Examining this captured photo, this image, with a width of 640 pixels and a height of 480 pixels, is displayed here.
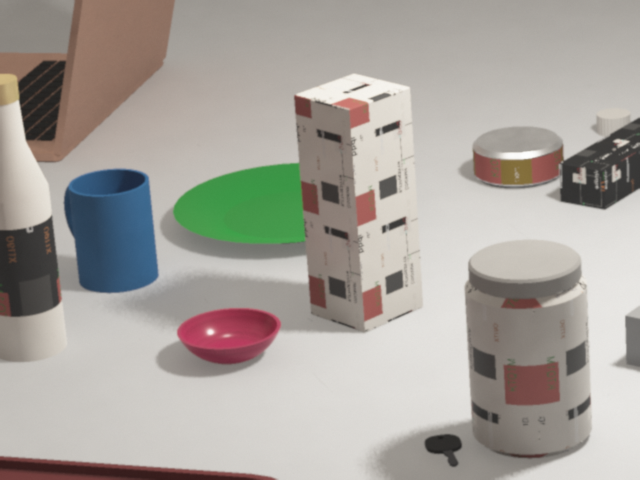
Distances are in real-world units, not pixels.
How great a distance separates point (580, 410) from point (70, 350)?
465 mm

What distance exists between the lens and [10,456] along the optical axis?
1879 millimetres

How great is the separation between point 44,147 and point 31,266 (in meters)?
0.51

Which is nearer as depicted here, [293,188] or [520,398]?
[520,398]

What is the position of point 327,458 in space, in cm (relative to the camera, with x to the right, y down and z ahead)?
(0.5, 16.0, 183.7)

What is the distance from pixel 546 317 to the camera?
5.803 ft

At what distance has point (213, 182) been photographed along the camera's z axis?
237.0 cm

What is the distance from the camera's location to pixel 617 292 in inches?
82.30

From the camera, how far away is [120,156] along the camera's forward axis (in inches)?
98.77

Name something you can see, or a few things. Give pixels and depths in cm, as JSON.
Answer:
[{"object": "mug", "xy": [112, 230], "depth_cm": 214.8}, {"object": "can", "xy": [517, 157], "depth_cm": 232.6}]

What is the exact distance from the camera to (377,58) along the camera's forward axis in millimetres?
2757

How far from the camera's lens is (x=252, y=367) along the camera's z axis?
2.00 m

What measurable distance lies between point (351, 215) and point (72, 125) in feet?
1.88

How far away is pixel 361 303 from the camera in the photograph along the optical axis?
2.04m

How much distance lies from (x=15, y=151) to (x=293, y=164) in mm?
458

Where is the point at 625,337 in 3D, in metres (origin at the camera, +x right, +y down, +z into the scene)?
(0.243, 0.078, 2.003)

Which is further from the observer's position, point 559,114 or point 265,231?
point 559,114

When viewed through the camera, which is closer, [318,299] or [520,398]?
[520,398]
